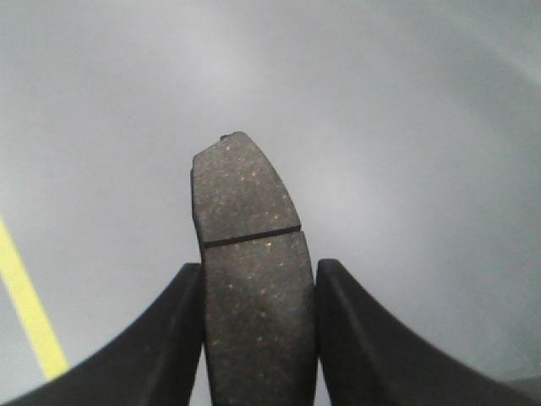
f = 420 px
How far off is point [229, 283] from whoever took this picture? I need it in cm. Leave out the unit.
11.3

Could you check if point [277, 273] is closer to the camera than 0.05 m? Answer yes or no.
No

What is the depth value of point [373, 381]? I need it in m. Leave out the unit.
0.071

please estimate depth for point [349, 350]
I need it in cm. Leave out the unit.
8.7

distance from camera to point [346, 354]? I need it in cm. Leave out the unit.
8.9

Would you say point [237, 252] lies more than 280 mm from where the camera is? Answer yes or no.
No

